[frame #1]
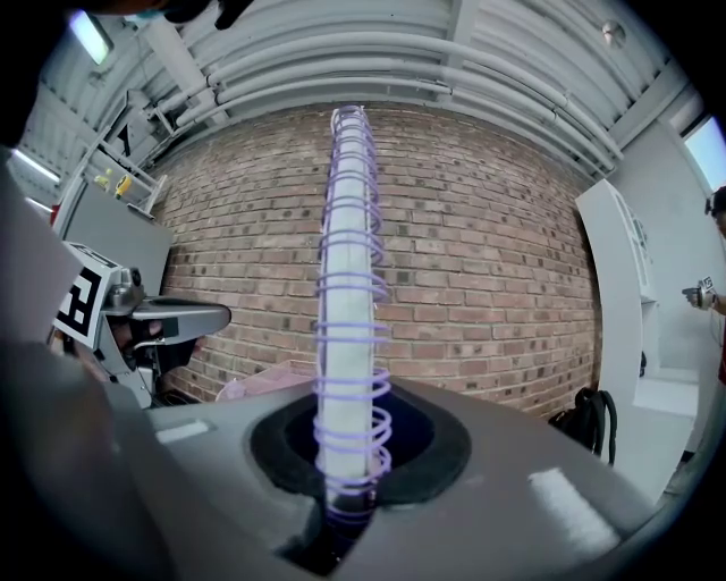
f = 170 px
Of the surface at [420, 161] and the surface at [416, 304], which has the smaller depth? surface at [416, 304]
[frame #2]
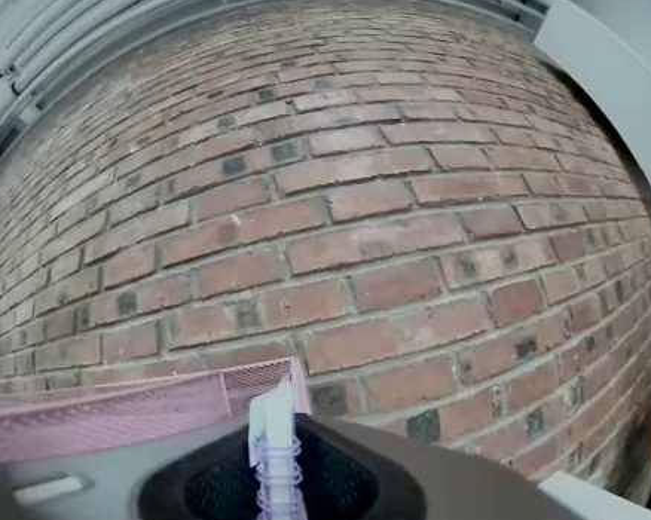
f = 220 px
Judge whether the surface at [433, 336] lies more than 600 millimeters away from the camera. no
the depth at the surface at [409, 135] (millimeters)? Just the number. 363
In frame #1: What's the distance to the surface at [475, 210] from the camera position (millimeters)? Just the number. 608
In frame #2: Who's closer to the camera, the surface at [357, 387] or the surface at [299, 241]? surface at [357, 387]
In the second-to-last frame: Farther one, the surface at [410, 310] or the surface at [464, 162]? surface at [464, 162]
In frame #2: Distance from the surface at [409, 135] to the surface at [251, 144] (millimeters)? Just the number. 257
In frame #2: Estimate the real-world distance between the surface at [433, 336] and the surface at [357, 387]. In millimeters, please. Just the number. 108
